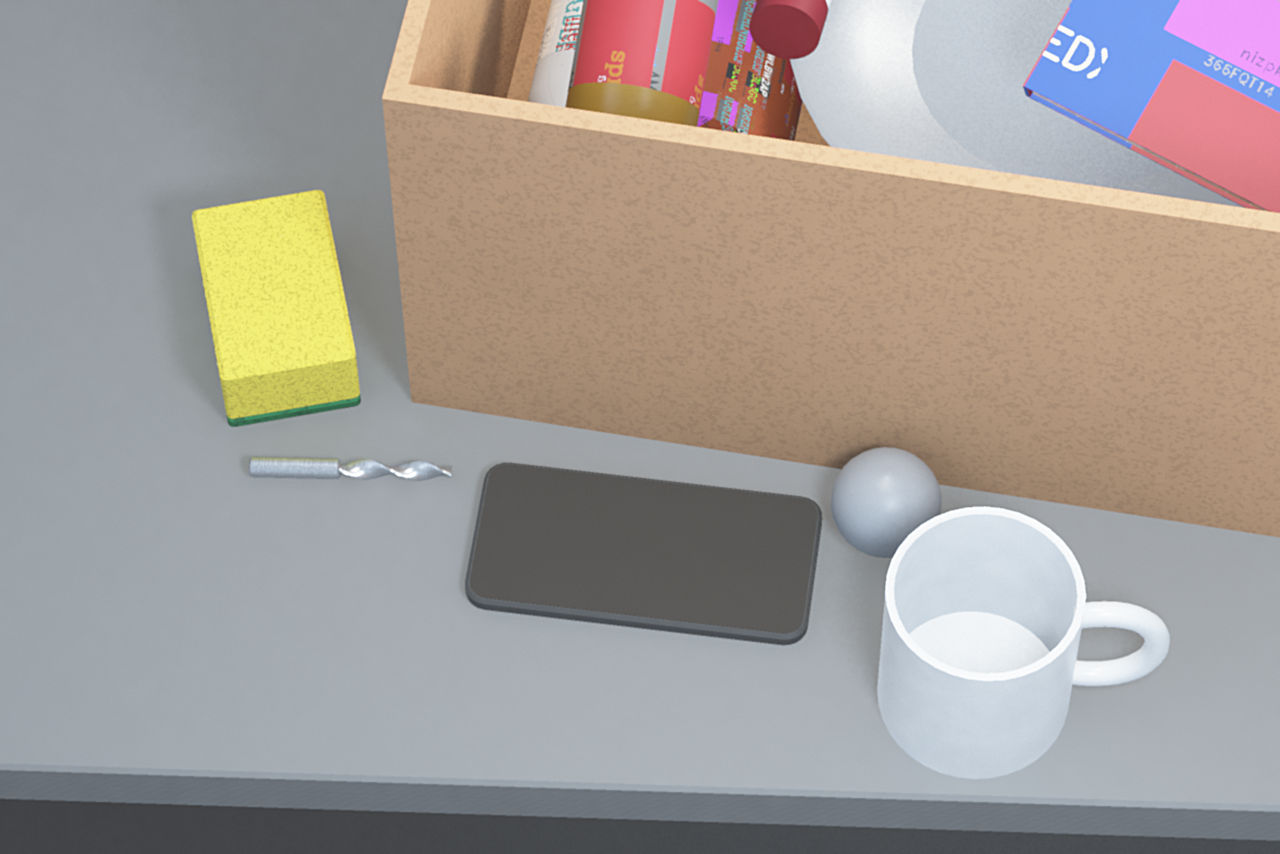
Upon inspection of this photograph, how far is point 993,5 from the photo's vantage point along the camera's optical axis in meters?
1.88

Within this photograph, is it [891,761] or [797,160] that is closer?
[797,160]

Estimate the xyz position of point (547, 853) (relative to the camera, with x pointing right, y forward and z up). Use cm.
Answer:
(-5.9, 275.1, -27.2)

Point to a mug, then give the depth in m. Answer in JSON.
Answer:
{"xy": [990, 623], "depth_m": 1.790}

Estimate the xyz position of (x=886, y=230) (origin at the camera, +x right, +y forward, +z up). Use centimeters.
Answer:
(9.6, 167.9, 7.6)

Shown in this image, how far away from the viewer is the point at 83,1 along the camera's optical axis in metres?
1.97

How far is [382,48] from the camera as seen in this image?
195.4 cm

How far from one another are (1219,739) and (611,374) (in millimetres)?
293

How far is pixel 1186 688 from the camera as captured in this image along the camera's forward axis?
69.99 inches

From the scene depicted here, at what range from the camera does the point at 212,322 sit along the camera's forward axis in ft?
6.00

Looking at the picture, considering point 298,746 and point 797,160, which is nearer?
point 797,160

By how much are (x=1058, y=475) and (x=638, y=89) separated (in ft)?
0.81

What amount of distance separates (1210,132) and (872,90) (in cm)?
17.0

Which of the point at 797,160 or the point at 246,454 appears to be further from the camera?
the point at 246,454

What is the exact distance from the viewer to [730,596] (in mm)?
1793

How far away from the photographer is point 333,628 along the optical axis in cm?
179.5

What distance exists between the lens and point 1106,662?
175.6cm

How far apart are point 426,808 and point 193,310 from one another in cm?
25.5
